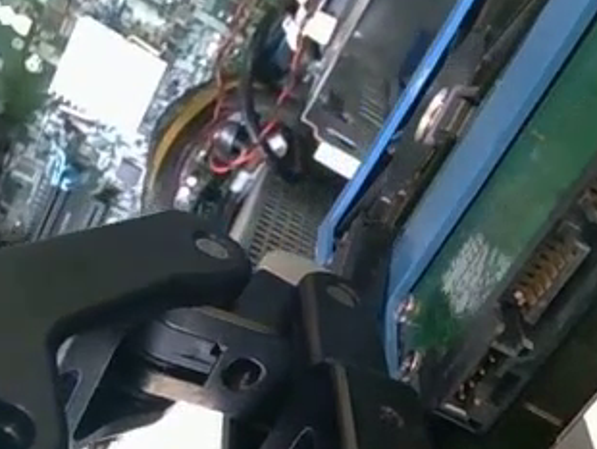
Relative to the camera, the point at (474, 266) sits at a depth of eleven centimetres.
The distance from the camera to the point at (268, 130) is thirty-six centimetres.
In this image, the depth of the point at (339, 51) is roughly twenty-seven centimetres.
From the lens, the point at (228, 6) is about forty centimetres away.
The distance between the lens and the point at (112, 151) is forty-three centimetres.
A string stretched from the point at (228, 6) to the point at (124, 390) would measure thirty-two centimetres.
